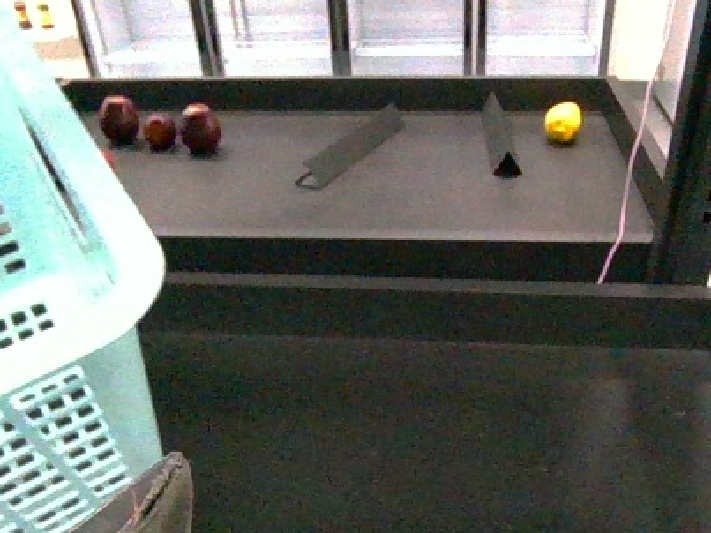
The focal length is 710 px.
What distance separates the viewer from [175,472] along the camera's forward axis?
3.68 inches

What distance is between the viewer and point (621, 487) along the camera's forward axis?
1.954 ft

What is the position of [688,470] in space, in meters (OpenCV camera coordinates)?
(0.306, 0.186, 0.605)

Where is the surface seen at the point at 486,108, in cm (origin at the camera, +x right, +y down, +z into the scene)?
(27.1, -32.6, 146.6)

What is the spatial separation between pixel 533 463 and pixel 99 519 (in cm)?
60.2

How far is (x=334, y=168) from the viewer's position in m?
1.234

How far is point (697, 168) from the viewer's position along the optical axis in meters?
0.715

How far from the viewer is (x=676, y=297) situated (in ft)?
2.418

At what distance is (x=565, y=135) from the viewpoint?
1.313 m

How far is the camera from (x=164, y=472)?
9.2cm

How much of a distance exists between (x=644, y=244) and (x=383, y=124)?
2.276ft

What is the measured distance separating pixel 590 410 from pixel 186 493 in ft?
2.143

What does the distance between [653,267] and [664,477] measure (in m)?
0.290

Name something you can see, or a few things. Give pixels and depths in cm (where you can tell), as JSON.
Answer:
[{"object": "raised wall", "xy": [440, 309]}, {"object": "lemon", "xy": [563, 122], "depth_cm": 130.8}]

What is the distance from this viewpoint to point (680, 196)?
745 mm
